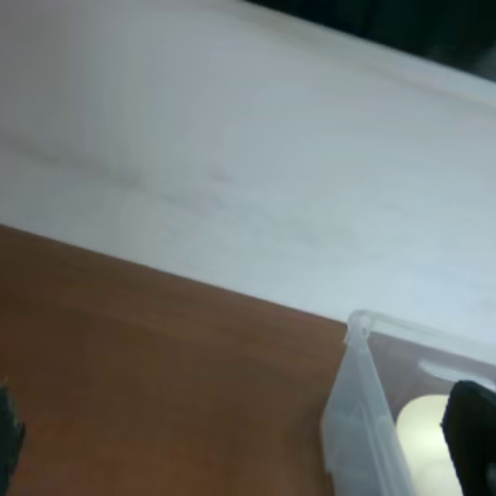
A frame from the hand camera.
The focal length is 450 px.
> my fingertips and the container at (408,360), less than 23 cm apart? Yes or no?
No
